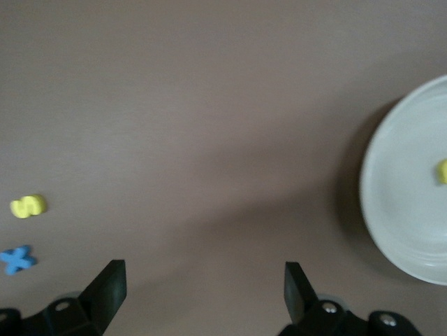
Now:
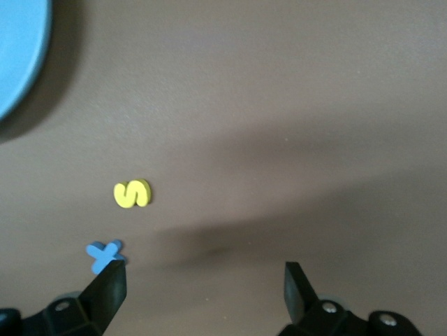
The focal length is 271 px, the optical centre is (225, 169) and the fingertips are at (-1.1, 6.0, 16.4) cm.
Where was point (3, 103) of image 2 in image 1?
out of view
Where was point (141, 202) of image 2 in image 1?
[36, 212]
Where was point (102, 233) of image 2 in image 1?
[7, 240]
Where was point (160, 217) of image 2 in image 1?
[55, 221]
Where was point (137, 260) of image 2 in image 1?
[43, 259]
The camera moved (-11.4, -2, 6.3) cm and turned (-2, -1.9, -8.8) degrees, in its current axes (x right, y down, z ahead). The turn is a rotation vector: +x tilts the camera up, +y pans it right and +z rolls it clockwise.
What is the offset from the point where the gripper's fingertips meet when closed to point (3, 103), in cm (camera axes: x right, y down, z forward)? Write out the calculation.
In image 1: out of view, so can't triangulate
Depth by eye ≈ 17.3 cm
Right of the camera = (x − centre x) × depth / focal length = (3 − 225) × 17.3 / 271 = -14.2 cm
Down from the camera = (y − centre y) × depth / focal length = (103 − 169) × 17.3 / 271 = -4.2 cm
From the fingertips = (right, down, depth) − fingertips = (-14.2, -4.2, 17.3) − (-1.1, 6.0, 16.4) = (-13.1, -10.2, 0.9) cm
Between the fingers? no
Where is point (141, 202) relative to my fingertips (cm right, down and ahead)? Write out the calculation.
In image 1: (36, 212)
Lens distortion: small
With the camera's turn undone = (36, 212) rotated by (2, 1.9, 8.8) degrees = (46, 174)
Shift in x = 46 − 141 = -95 px
Pixels from centre = 46 − 225 = -179 px
Depth = (focal length × move right − pixels from centre × move ahead) / shift = (271 × (-11.4) − (-179) × 6.3) / (-95) = (-3089.4 − (-1127.7)) / (-95) = -1961.7 / (-95) = 20.6 cm
Right of the camera = (x − centre x) × depth / focal length = (141 − 225) × 20.6 / 271 = -6.4 cm
Down from the camera = (y − centre y) × depth / focal length = (202 − 169) × 20.6 / 271 = 2.5 cm
From the fingertips = (right, down, depth) − fingertips = (-6.4, 2.5, 20.6) − (-1.1, 6.0, 16.4) = (-5.3, -3.5, 4.2) cm
Between the fingers? no
